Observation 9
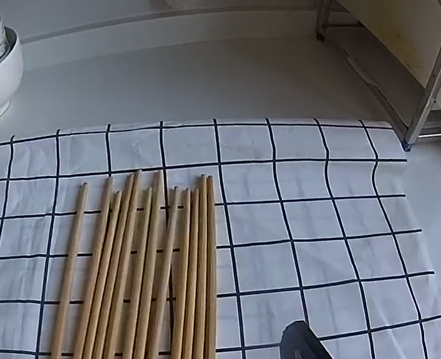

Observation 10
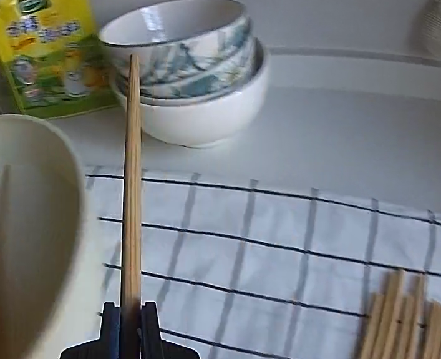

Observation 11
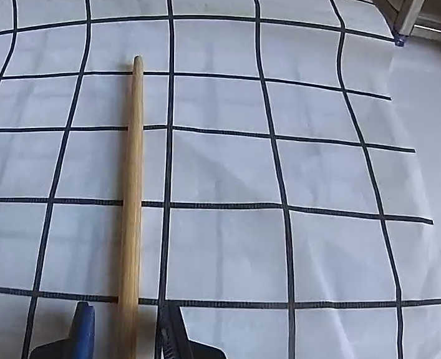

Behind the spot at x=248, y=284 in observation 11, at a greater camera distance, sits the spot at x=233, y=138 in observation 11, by 1.4 inches.
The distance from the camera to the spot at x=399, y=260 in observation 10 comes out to 9.9 inches.
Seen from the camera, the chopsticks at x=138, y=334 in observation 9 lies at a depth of 9.2 inches.
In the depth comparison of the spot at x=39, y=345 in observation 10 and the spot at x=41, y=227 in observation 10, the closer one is the spot at x=39, y=345 in observation 10.
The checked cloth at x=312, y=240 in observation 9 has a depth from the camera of 11.6 inches.
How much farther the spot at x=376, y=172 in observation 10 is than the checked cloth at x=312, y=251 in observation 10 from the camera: 2.0 inches.
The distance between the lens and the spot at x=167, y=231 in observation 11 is 5.6 inches.
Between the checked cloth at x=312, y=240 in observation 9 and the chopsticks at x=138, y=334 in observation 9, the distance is 5.9 inches.
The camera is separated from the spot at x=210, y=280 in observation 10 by 10.4 inches.
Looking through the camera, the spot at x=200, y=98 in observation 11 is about 7.2 inches away.
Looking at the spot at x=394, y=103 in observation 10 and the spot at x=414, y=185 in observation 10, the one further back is the spot at x=394, y=103 in observation 10.
